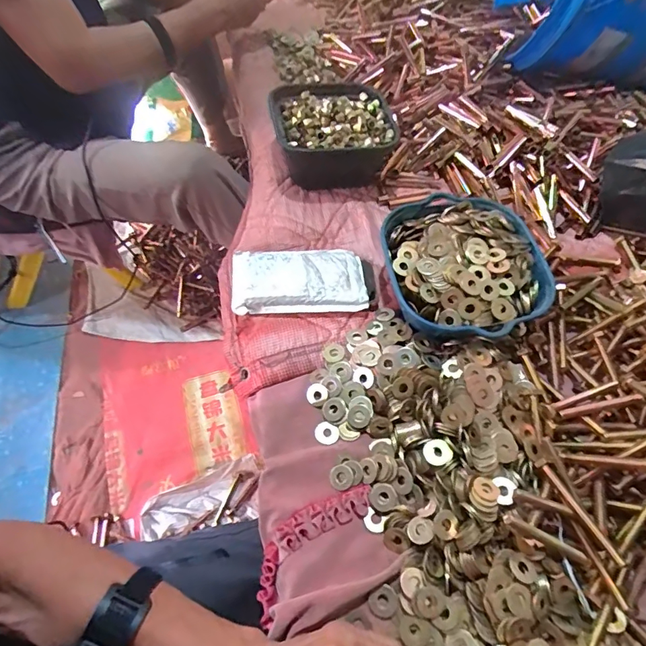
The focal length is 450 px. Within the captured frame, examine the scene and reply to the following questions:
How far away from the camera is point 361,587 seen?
39.2 cm

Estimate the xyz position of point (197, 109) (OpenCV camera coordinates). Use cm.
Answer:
(-33.6, -57.3, 119.5)

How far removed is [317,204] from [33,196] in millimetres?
538

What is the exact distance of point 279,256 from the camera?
57.3 cm

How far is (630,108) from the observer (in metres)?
0.704

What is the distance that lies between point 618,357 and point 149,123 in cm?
131.3

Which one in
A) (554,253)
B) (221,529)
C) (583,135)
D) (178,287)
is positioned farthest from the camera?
(178,287)

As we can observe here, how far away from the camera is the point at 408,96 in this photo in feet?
2.477

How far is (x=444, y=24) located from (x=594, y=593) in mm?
909

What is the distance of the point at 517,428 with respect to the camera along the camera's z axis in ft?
1.510

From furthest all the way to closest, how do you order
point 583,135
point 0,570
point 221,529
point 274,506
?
point 583,135 → point 221,529 → point 274,506 → point 0,570

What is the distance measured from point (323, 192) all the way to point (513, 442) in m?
0.424

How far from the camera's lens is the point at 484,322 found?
0.489 meters

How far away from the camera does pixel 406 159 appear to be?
68.3 centimetres

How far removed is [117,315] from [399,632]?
36.36 inches

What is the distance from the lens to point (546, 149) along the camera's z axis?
65.2 centimetres

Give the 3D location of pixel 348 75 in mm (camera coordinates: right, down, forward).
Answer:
(46, -453, 816)

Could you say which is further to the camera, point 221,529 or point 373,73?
point 373,73

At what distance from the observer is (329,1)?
41.30 inches

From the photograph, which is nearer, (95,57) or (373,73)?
(95,57)

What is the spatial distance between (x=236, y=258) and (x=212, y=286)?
539mm

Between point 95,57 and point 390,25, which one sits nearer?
point 95,57

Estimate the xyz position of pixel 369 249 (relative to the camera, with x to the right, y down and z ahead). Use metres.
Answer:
(0.063, -0.099, 0.604)
